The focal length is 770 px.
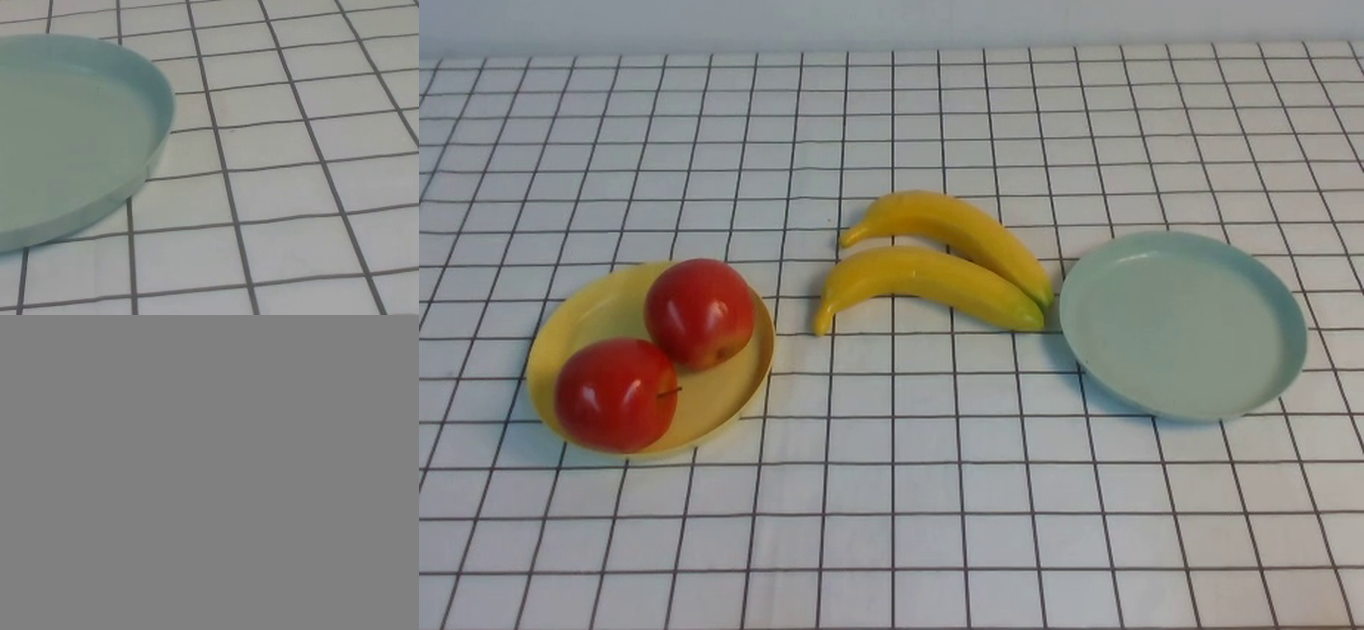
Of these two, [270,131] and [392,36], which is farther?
[392,36]

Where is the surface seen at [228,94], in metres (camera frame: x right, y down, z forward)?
(0.012, -0.038, 0.480)

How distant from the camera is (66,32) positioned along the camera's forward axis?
569 millimetres

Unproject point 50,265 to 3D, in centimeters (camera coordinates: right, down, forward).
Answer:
(-7.4, 5.1, 35.3)

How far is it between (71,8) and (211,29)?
4.68 inches

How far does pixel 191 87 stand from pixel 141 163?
0.305 ft

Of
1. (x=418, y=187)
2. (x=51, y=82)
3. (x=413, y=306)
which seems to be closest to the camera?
(x=413, y=306)

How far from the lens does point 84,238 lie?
0.37 m

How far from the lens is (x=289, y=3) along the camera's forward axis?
587mm

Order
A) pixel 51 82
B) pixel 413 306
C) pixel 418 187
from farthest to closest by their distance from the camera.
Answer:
pixel 51 82 → pixel 418 187 → pixel 413 306

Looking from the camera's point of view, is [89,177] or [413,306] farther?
[89,177]

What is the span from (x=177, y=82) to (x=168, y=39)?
6.4 cm

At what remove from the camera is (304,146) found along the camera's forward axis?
0.43 metres

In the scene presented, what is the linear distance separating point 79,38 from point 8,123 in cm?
8.5

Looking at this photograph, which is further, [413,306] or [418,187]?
[418,187]

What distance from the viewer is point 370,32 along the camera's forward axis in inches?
21.18

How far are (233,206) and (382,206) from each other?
72 millimetres

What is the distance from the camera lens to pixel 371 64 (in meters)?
0.50

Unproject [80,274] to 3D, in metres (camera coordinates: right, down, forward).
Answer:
(-0.059, 0.053, 0.348)

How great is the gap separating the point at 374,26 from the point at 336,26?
0.03 m

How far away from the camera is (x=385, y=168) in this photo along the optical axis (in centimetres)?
40.8

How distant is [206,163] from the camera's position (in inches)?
16.52

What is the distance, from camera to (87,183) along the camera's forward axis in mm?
401
